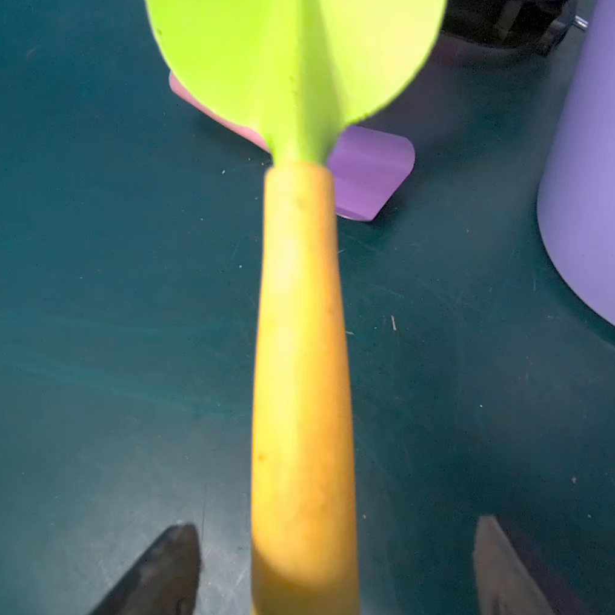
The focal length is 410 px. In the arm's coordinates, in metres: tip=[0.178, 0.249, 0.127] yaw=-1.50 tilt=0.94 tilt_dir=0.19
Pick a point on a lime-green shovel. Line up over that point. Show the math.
Lime-green shovel: at (295, 55)
Spot straight below the gripper: (338, 562)
Error right in the picture ≈ -0.008 m
Error up in the picture ≈ 0.136 m
Picture right, in the arm's axes = (cos(yaw), sin(yaw)) = (cos(-1.50), sin(-1.50)) = (0.071, -0.997)
Picture up, in the arm's axes = (-sin(yaw), cos(yaw)) = (0.997, 0.071)
Move = error right * picture right + error up * picture up = -0.008 * (0.071, -0.997) + 0.136 * (0.997, 0.071) = (0.135, 0.018) m
New position = tip + move = (0.178, 0.249) + (0.135, 0.018) = (0.313, 0.267) m
Distance to move = sqrt(0.135^2 + 0.018^2) = 0.136 m
Lined up before moving (within 0.02 m)? 0.136 >= 0.02, so no
